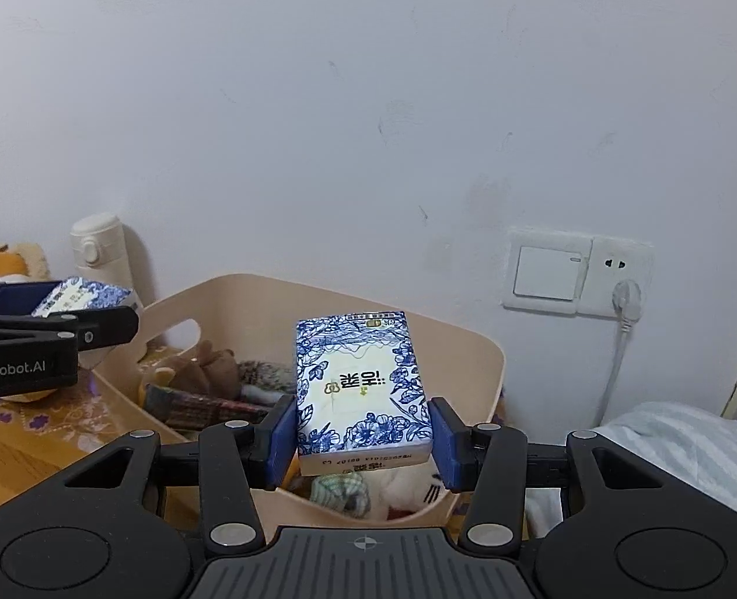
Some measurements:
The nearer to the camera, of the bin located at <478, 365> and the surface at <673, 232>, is the bin located at <478, 365>.
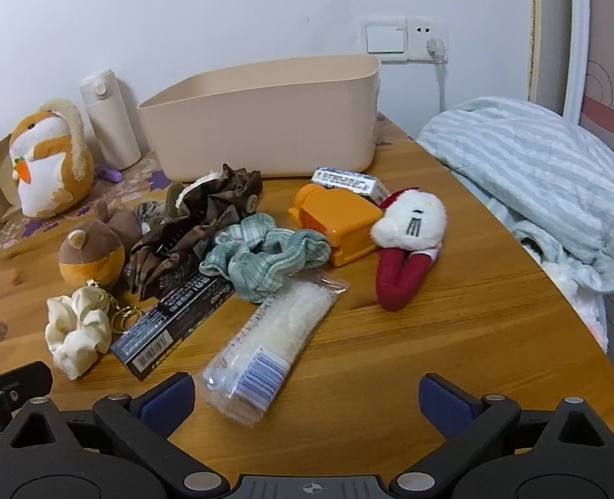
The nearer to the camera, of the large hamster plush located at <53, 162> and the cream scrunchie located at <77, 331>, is the cream scrunchie.
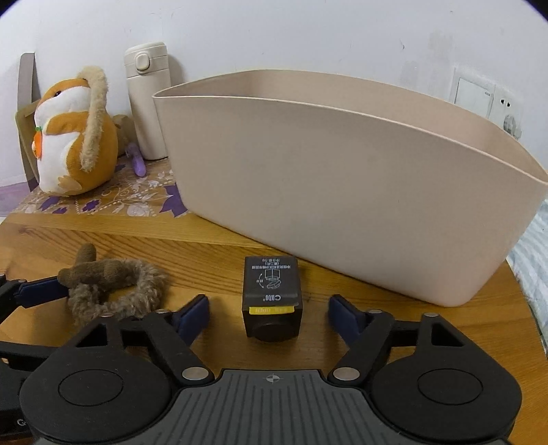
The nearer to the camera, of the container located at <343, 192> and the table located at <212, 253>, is the container.
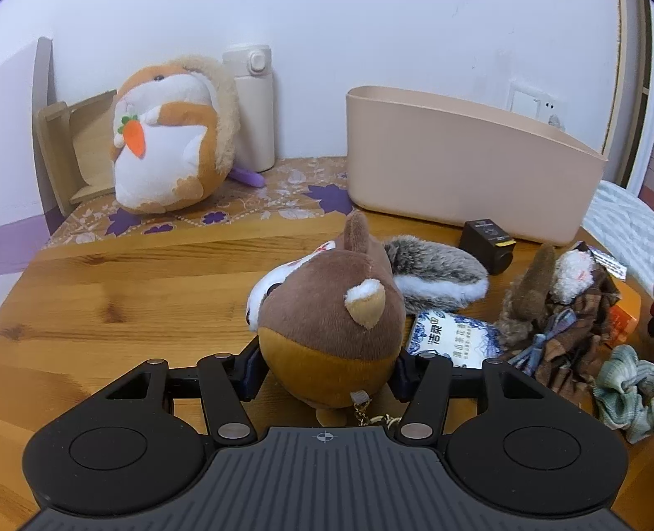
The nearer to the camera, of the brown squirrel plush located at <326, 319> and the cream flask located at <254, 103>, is the brown squirrel plush.
